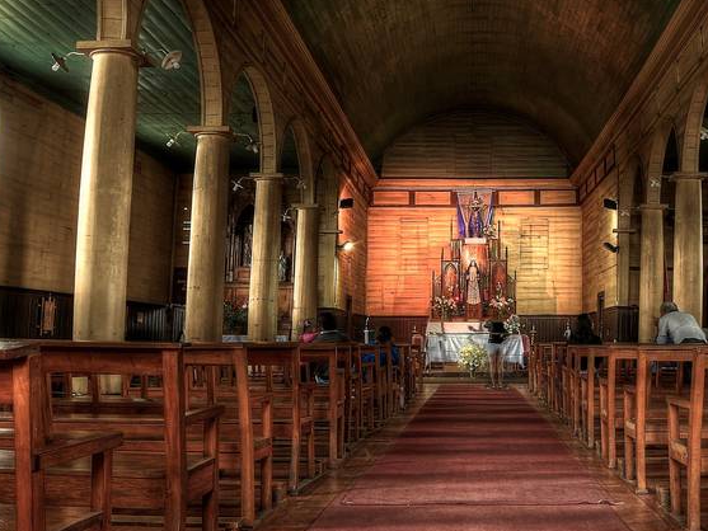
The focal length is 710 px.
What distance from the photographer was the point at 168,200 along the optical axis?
63.4ft

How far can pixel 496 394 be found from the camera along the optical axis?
10.9m

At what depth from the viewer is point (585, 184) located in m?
20.2

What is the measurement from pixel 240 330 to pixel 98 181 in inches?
469

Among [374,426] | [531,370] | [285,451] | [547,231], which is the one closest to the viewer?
[285,451]

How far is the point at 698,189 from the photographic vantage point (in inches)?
467

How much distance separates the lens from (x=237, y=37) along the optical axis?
34.5 feet

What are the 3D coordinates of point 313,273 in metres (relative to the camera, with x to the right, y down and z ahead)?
(-0.85, 0.18, 15.76)

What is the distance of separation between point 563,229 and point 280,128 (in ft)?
38.0

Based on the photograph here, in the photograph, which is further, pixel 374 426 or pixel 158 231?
pixel 158 231

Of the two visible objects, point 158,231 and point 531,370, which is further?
point 158,231

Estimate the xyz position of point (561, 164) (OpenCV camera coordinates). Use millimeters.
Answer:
(6535, -3200, 21753)

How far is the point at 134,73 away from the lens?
7605 mm

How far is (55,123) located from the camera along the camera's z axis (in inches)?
569

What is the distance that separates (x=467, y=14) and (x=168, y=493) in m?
15.0

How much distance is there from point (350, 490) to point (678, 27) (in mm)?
9998

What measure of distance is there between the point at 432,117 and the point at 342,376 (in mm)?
17990

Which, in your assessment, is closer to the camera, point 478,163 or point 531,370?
point 531,370

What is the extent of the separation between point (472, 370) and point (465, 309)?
6439 mm

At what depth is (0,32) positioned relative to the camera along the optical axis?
11775mm

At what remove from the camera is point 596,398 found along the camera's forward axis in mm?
6935

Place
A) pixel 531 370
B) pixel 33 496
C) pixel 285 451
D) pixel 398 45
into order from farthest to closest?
1. pixel 398 45
2. pixel 531 370
3. pixel 285 451
4. pixel 33 496

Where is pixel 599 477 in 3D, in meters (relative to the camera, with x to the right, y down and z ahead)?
(1.60, 1.38, 4.44)
